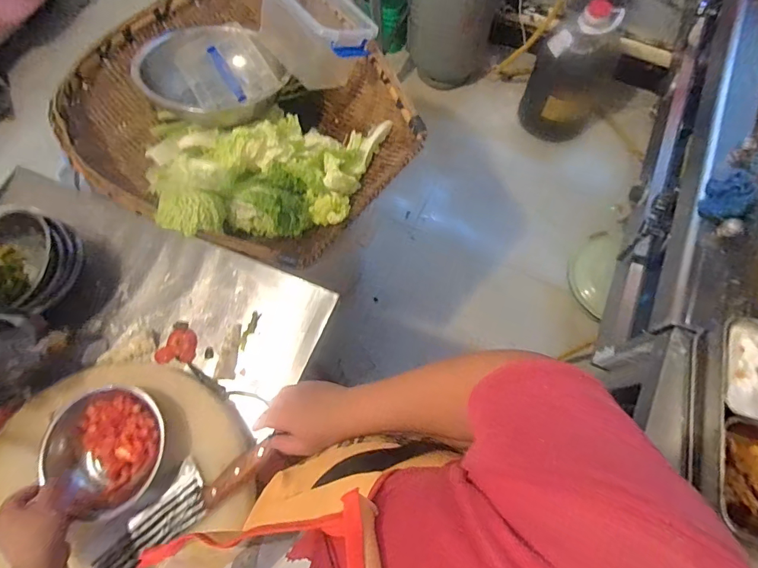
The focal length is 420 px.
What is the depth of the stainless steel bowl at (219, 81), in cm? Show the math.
Opposite edges: (134, 83), (285, 70)
True size ≈ 33.6 cm
Apparent size = √((285 − 134)² + (83 − 70)²) = 152 px
Distance = focal length × true size ÷ apparent size = 420 × 33.6 ÷ 152 = 92.8 cm
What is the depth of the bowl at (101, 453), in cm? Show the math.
Opposite edges: (101, 388), (101, 519)
True size ≈ 17.7 cm
Apparent size = 519 − 388 = 131 px
Distance = focal length × true size ÷ apparent size = 420 × 17.7 ÷ 131 = 56.7 cm
